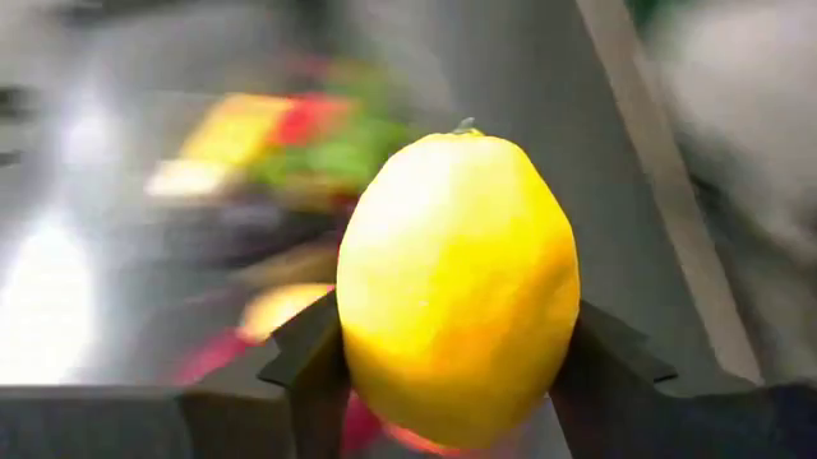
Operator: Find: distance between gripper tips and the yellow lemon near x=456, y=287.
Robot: Around 0.038 m, I'd say.
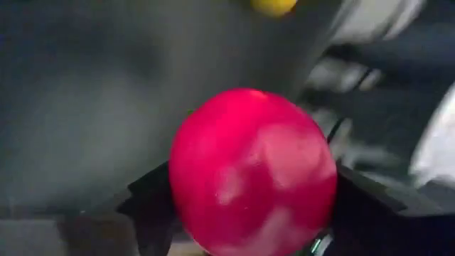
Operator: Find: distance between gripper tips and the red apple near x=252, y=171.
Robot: Around 0.047 m, I'd say.
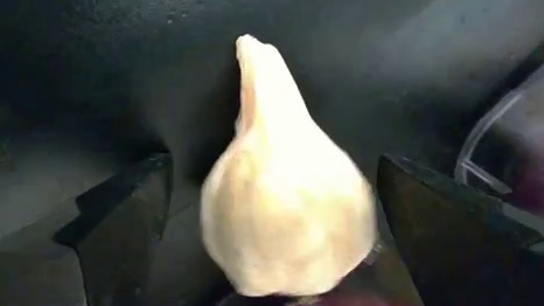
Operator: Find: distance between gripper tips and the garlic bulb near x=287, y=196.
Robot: Around 0.018 m, I'd say.
